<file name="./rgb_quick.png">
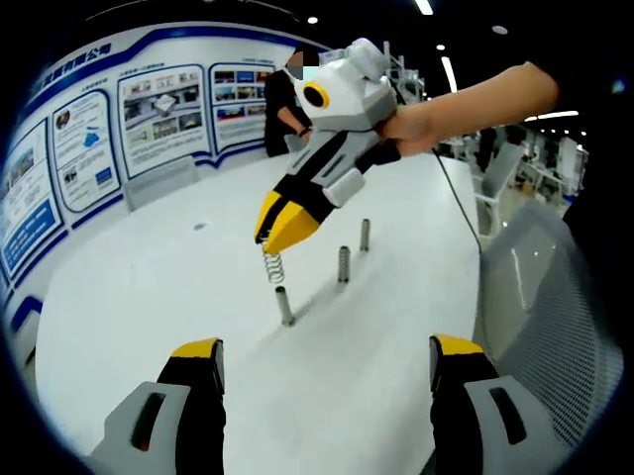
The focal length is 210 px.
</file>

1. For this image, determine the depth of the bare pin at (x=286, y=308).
The bare pin at (x=286, y=308) lies at roughly 23 cm from the camera.
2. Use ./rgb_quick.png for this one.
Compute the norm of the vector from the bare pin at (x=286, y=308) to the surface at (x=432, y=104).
The surface at (x=432, y=104) lies at a distance from the bare pin at (x=286, y=308) of about 27 cm.
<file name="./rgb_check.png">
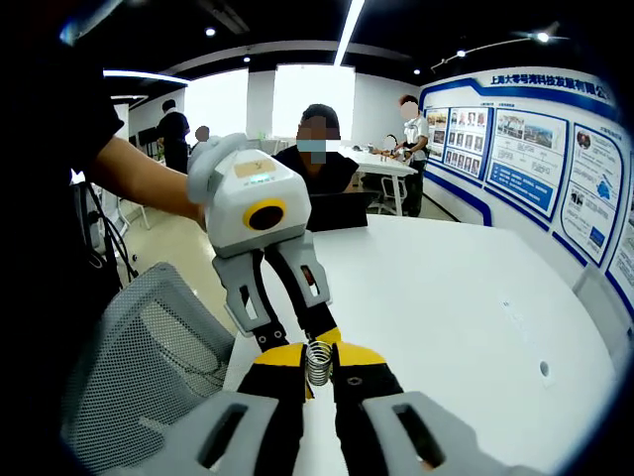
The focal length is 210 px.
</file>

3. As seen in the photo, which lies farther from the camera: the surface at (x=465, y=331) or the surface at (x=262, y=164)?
From the camera's viewpoint, the farther of the surface at (x=465, y=331) and the surface at (x=262, y=164) is the surface at (x=465, y=331).
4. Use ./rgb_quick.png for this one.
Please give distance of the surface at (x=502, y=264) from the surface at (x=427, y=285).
Measured point to point, the surface at (x=502, y=264) and the surface at (x=427, y=285) are 16 cm apart.
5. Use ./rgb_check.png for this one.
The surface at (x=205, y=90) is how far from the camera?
The surface at (x=205, y=90) is at a depth of 335 cm.
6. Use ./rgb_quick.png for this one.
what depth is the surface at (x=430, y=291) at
Relative to the camera, the surface at (x=430, y=291) sits at a depth of 27 cm.
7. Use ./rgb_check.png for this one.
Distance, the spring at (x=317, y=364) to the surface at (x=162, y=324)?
The surface at (x=162, y=324) lies at a distance from the spring at (x=317, y=364) of about 22 cm.
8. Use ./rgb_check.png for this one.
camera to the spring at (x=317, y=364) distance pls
Along the camera's viewing axis, the spring at (x=317, y=364) is 10 cm out.
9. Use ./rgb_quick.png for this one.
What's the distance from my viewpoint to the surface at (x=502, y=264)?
The z-distance from the camera to the surface at (x=502, y=264) is 26 cm.
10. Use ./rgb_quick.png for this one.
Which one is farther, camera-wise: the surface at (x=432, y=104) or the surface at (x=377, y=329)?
Out of the surface at (x=432, y=104) and the surface at (x=377, y=329), the one further from the camera is the surface at (x=377, y=329).
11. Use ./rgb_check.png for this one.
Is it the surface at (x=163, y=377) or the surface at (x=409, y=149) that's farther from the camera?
Of the surface at (x=163, y=377) and the surface at (x=409, y=149), the one sitting further away is the surface at (x=409, y=149).
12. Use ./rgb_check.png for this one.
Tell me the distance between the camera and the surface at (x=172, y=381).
Judging by eye, the surface at (x=172, y=381) is 17 cm from the camera.
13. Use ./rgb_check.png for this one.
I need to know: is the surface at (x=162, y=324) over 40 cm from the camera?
No.
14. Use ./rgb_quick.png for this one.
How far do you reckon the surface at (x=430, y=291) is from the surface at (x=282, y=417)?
The distance separating the surface at (x=430, y=291) and the surface at (x=282, y=417) is roughly 25 cm.
